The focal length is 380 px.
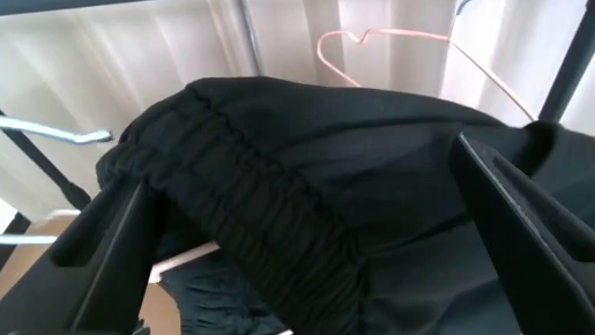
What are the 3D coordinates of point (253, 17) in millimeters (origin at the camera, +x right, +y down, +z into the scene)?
(-91, -308, 761)

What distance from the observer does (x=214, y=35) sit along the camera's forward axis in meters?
0.799

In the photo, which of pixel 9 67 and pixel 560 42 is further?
pixel 9 67

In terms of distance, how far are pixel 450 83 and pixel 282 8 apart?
1.357ft

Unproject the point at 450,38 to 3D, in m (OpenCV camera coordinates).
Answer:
(0.312, -0.264, 0.765)

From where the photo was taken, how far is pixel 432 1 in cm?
70.6

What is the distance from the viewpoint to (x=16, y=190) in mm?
1400

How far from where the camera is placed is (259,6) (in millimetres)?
740

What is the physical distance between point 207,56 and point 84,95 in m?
0.392

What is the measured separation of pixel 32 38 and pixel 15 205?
96.7 cm

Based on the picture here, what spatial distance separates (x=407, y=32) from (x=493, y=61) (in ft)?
0.663

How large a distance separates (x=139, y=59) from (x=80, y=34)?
0.453 feet

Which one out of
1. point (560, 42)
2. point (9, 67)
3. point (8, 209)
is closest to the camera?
point (560, 42)

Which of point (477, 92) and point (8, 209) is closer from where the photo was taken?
point (477, 92)

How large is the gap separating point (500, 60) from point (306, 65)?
0.414m

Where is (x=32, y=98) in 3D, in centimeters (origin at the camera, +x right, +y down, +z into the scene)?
(-73.6, -19.1, 99.9)

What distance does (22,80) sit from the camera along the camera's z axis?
3.124 ft

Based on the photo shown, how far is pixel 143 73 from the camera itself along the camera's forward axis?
0.893 meters

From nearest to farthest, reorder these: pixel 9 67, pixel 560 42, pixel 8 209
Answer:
pixel 560 42 < pixel 9 67 < pixel 8 209

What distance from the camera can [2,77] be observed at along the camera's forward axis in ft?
3.125

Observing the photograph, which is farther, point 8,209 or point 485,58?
point 8,209

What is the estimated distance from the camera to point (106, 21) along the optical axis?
798mm

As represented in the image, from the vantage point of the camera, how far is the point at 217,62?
0.854 metres
